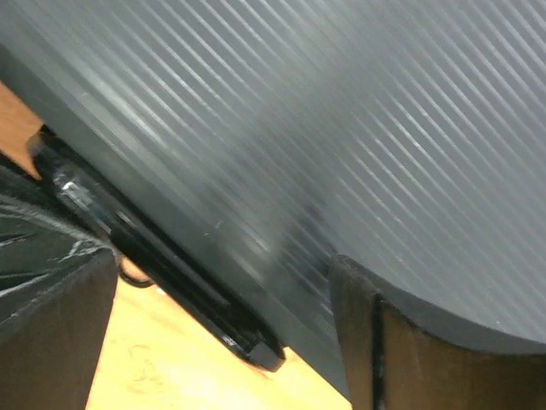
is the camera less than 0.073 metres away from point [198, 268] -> No
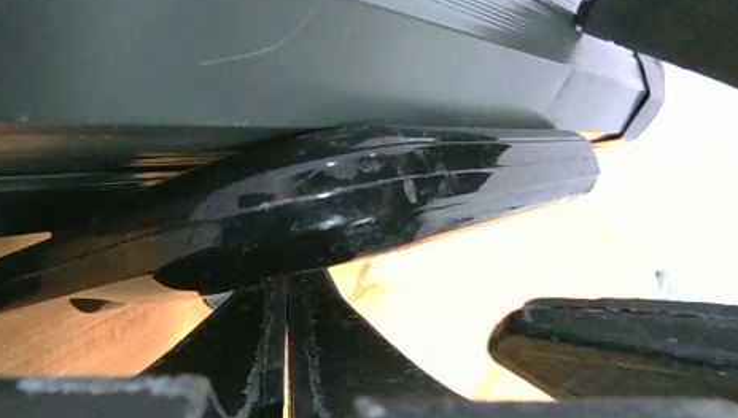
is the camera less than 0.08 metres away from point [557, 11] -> No
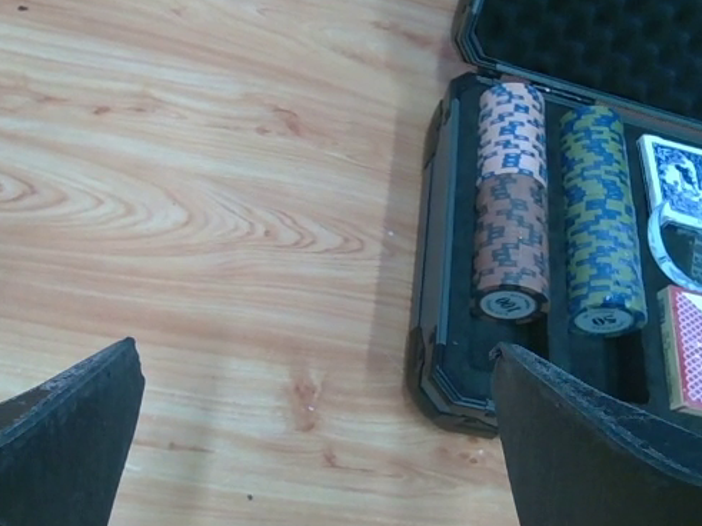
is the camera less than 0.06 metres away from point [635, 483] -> No
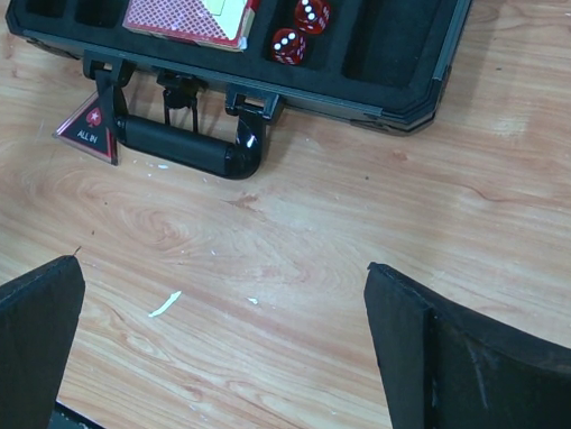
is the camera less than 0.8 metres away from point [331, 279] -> Yes
